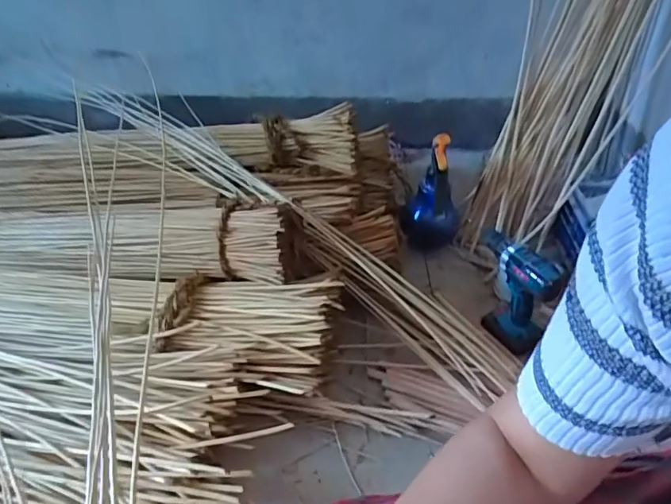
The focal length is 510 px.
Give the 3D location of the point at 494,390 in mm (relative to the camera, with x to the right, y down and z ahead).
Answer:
(286, 250, 914)

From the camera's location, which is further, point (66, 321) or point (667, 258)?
point (66, 321)

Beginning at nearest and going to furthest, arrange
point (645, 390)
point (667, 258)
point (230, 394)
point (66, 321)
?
point (667, 258) < point (645, 390) < point (230, 394) < point (66, 321)

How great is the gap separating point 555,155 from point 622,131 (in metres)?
0.189

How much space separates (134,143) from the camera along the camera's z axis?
1.138m

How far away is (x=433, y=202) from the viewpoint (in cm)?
114.4

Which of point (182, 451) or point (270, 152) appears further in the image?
point (270, 152)

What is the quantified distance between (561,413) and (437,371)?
0.636 metres

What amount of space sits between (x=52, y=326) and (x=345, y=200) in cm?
61.4

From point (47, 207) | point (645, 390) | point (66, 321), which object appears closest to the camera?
point (645, 390)

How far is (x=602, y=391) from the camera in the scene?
305mm

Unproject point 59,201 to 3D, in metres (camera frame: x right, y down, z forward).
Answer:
(-0.610, -0.112, 1.122)

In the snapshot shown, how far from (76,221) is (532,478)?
95.2 centimetres

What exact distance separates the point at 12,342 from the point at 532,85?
118.0 centimetres

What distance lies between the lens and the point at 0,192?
3.671 ft

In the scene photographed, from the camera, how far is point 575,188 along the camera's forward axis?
45.07 inches

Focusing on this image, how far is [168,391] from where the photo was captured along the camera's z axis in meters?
0.817

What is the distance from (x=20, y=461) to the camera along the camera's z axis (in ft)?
2.447

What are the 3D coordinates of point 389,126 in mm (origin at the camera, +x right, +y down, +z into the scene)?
(146, -338, 1372)

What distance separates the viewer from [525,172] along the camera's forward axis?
123.6cm

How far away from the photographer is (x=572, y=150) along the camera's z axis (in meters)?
1.240

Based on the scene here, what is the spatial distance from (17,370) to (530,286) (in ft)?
2.946

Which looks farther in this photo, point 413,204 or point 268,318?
point 413,204
